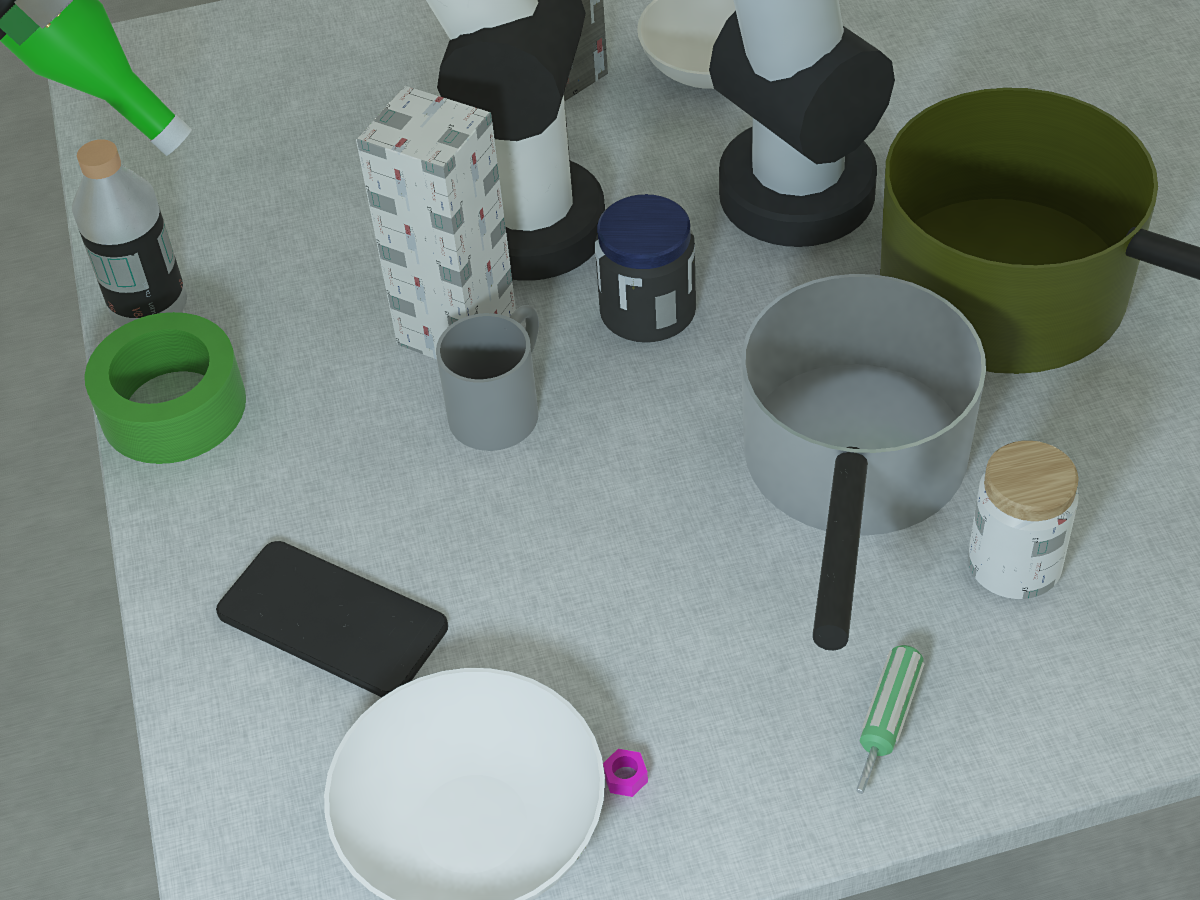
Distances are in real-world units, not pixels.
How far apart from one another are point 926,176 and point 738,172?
0.152 m

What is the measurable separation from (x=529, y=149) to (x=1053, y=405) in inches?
17.39

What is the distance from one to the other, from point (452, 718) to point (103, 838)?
2.657 feet

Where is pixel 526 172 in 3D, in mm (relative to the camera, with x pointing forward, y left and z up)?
(1445, 57, 216)

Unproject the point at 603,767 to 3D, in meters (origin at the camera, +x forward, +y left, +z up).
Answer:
(1.200, -0.002, -0.205)

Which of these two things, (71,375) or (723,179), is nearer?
(723,179)

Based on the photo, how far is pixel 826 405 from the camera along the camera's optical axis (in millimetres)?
1397

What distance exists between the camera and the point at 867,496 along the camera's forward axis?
1.286 metres

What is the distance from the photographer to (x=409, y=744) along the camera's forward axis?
1.211 m

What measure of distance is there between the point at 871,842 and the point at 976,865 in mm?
693

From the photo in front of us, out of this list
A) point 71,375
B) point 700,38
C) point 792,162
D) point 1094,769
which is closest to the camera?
point 1094,769

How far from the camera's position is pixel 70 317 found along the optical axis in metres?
2.366

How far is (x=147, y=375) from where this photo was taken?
1452mm

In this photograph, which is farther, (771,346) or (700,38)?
(700,38)

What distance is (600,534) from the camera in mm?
1336

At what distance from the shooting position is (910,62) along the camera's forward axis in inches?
65.19

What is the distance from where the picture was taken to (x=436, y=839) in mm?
1182
